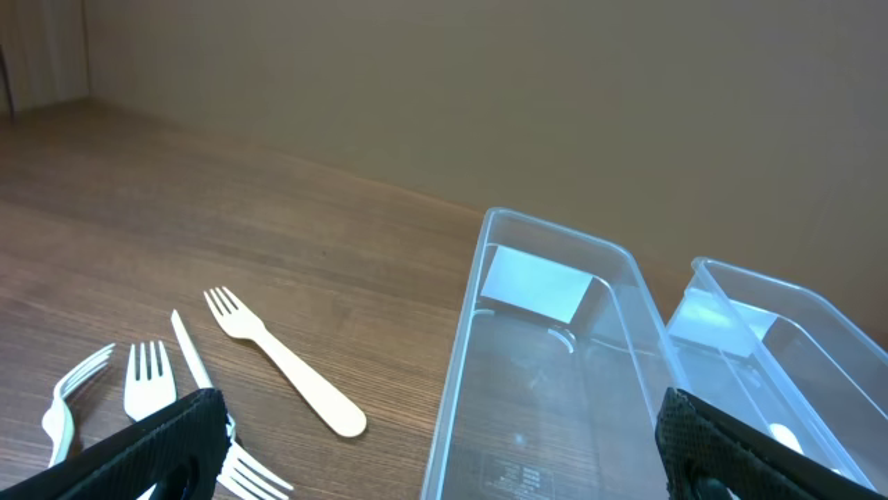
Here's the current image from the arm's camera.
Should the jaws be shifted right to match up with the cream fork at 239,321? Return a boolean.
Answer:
false
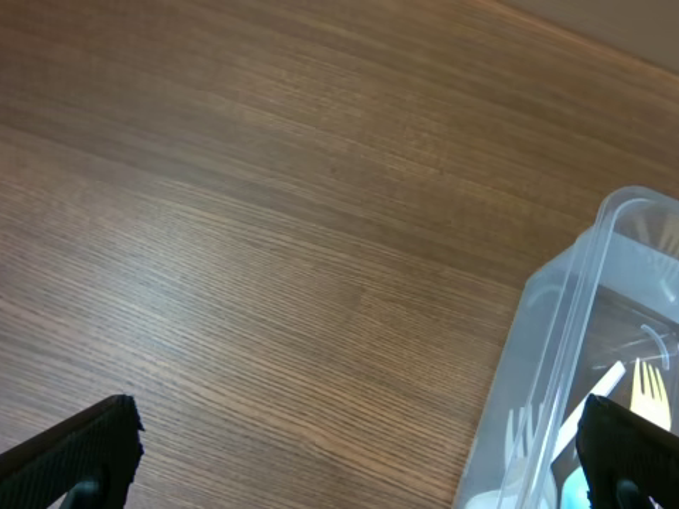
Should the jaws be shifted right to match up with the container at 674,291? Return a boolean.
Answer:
true
